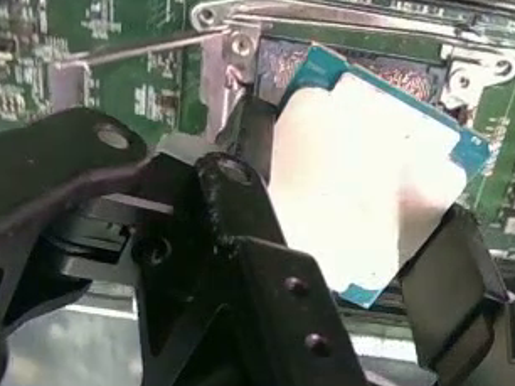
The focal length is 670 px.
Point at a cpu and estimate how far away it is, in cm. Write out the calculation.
Location: (359, 179)
Opposite edges: (273, 126), (432, 232)
Size in the image = √((432 − 273)² + (232 − 126)²) = 191 px
Physical size ≈ 4.3 cm
Distance from the camera = focal length × physical size ÷ size in the image = 670 × 4.3 ÷ 191 = 15.1 cm
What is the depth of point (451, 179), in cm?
14.4
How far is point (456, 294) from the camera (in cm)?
13.4
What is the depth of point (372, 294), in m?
0.162
